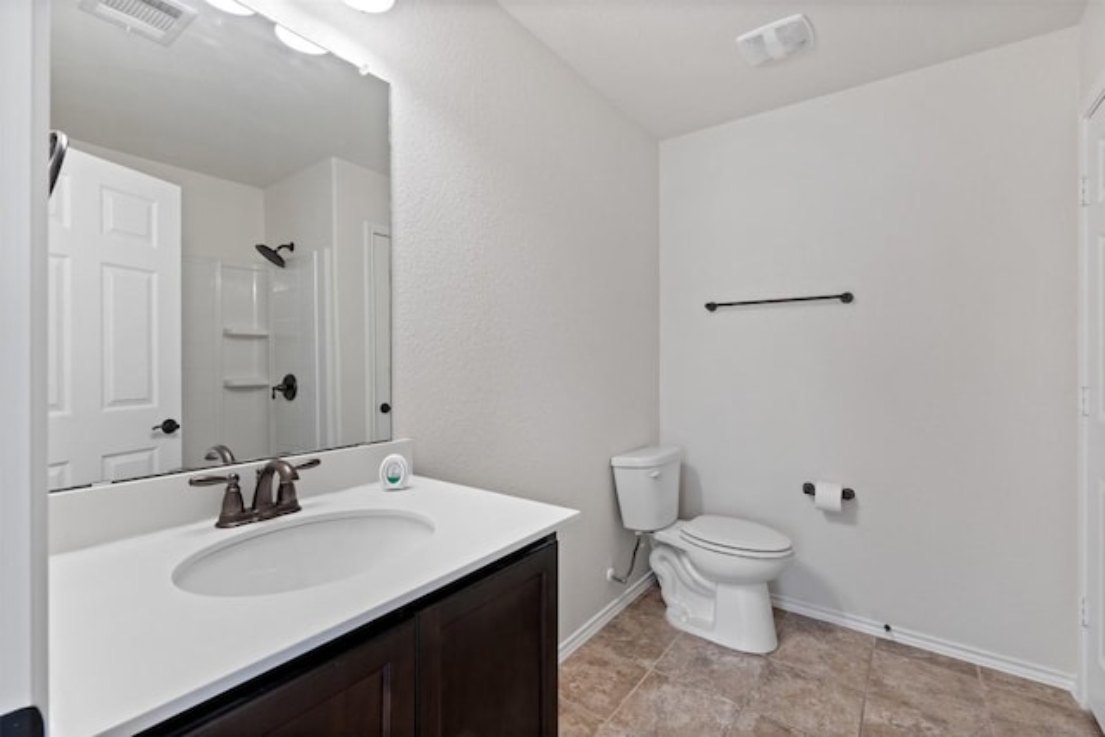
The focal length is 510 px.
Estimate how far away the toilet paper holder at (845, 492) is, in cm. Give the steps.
Opposite edges: (801, 487), (855, 495)
Actual size ≈ 23.8 cm
Size in pixels = sqrt((855 - 801)^2 + (495 - 487)^2) = 55 px
Depth = focal length * actual size / size in pixels = 510 * 23.8 / 55 = 220.7 cm
